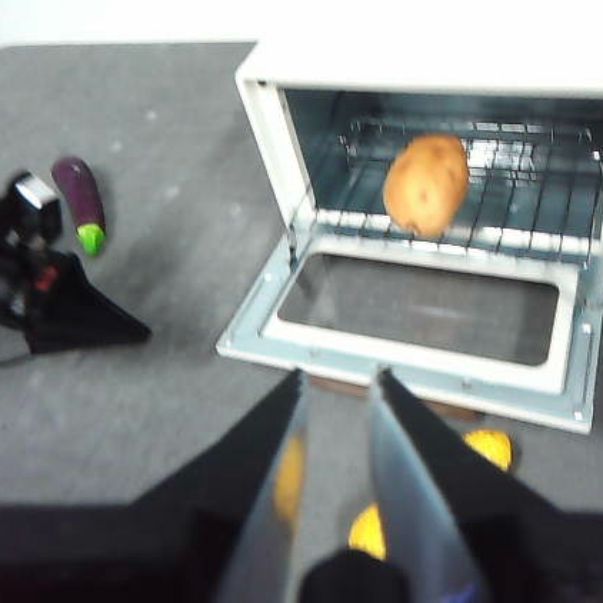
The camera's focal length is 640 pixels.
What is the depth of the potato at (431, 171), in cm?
53.4
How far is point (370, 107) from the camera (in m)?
0.68
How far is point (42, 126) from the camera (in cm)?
90.5
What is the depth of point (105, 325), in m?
0.51
